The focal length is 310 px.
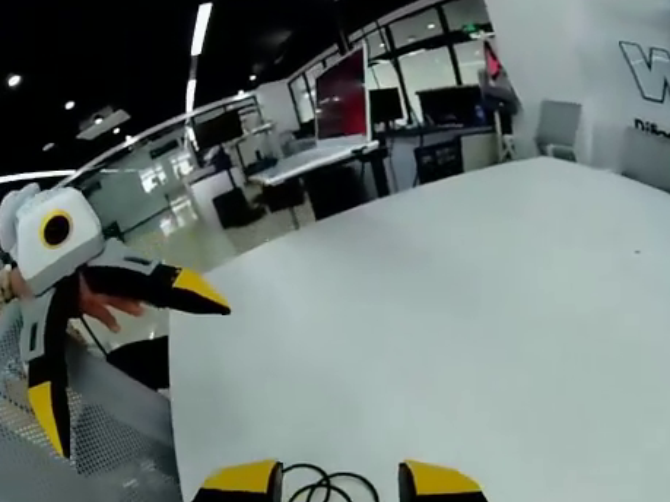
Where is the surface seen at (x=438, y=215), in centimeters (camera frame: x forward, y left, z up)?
(50.7, -17.5, 6.6)

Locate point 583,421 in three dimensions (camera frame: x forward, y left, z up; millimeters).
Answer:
(133, -170, -104)

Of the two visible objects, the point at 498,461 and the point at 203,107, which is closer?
the point at 498,461

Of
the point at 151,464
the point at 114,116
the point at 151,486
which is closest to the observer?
the point at 151,486

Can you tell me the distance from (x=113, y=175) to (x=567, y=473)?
20.099 ft

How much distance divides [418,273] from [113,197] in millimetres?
5874

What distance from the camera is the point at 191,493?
0.485 feet

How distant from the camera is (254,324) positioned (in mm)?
330

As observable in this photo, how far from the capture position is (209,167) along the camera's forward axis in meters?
3.694

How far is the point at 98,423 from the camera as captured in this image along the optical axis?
16.4cm

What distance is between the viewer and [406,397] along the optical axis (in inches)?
7.79

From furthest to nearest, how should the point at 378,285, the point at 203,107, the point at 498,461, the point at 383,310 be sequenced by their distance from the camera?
1. the point at 203,107
2. the point at 378,285
3. the point at 383,310
4. the point at 498,461

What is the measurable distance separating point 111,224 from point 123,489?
5.904 m

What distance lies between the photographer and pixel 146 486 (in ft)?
0.505

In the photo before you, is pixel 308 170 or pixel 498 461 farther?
pixel 308 170

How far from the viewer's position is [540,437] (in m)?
0.137

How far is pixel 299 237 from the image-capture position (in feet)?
1.813

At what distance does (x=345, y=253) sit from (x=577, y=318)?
1.028 feet

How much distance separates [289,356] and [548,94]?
2.446 meters

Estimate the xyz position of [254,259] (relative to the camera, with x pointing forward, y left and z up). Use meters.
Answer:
(0.514, 0.136, -0.011)

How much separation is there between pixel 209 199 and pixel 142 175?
2.234 m

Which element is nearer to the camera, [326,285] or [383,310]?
[383,310]

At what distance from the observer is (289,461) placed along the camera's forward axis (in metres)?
0.168
